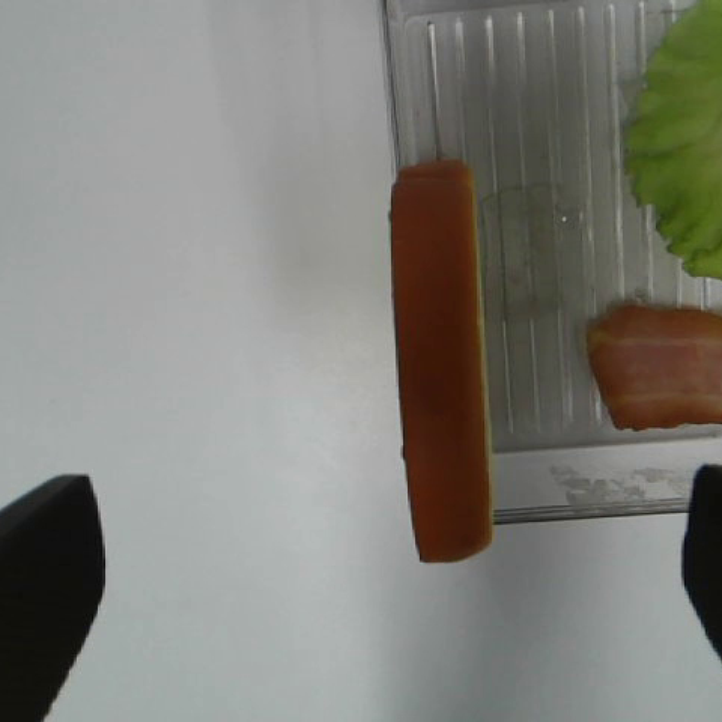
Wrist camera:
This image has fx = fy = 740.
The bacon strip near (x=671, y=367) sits 20.3 centimetres from the gripper's fingertips.
